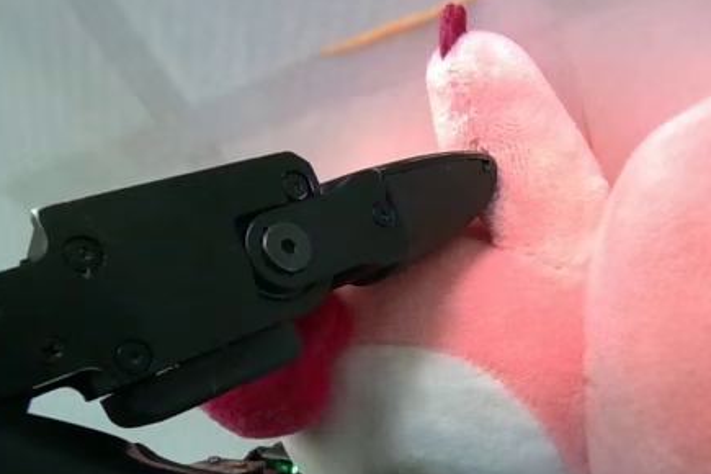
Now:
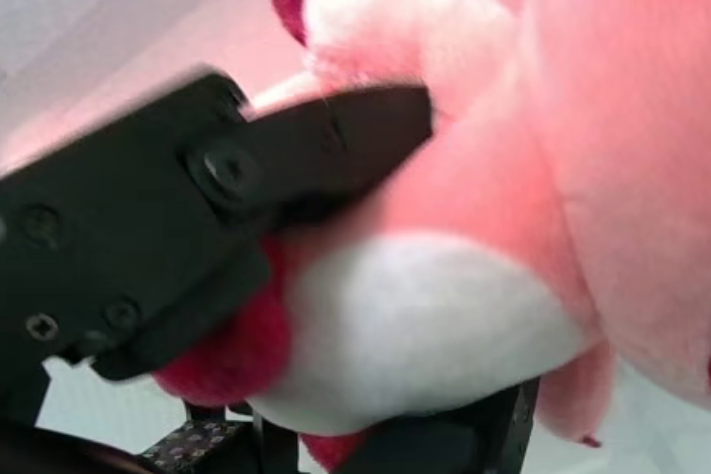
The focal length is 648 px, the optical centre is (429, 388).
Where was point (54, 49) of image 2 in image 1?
[234, 94]
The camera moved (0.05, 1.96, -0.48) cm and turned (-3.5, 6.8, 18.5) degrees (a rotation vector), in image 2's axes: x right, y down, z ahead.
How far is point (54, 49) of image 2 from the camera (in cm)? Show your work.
Same point in image 1: (234, 94)
Lens distortion: small
Corrected for the turn = (234, 94) rotated by (3.5, -6.8, -18.5) degrees = (42, 125)
Shift in y = 125 - 49 = 76 px
Pixels from centre = 125 - 388 = -263 px
Depth = (focal length * move down - pixels from centre * move ahead) / shift = (648 * 1.96 - (-263) * (-0.48)) / 76 = (1270.08 - 126.24) / 76 = 1143.84 / 76 = 15.1 cm
